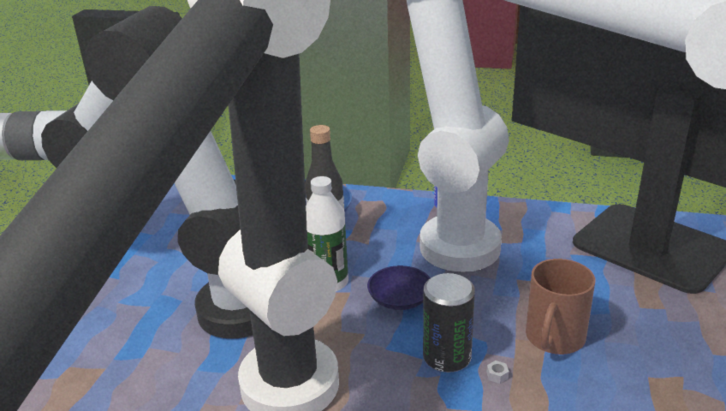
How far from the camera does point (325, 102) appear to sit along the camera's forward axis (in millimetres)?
2571

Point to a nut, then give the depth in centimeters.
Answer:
[495,368], 97.1 centimeters

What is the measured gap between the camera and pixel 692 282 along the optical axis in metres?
1.11

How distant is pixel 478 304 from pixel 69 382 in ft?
1.93

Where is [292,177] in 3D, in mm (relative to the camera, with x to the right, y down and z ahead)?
(-75, -30, 776)

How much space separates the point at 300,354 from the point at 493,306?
0.34 metres

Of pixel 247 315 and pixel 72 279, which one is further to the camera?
pixel 247 315

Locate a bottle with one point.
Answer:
(327,229)

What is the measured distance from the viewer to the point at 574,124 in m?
1.21

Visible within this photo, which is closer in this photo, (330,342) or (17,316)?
(17,316)

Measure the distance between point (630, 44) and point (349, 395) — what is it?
2.160 ft

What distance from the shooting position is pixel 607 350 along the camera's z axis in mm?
1001

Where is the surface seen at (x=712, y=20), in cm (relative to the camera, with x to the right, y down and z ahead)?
(37.9, -20.1, 78.8)

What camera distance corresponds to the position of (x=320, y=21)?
0.70 metres

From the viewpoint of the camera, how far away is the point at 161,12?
914 mm

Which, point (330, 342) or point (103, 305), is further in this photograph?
point (103, 305)

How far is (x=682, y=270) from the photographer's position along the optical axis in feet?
3.72

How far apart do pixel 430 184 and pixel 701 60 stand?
2.01m

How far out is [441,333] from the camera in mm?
938
